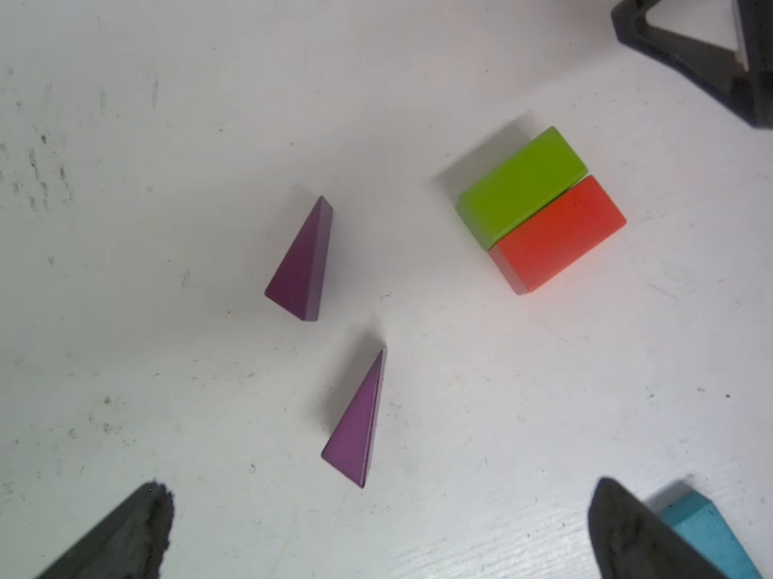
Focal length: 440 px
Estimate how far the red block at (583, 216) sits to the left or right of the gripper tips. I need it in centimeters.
10.2 cm right.

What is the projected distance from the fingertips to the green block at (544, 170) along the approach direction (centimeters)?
15.6 cm.

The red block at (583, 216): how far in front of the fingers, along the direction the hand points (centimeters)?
14.1 cm along the approach axis.

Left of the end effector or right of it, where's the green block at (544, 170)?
Should be right.

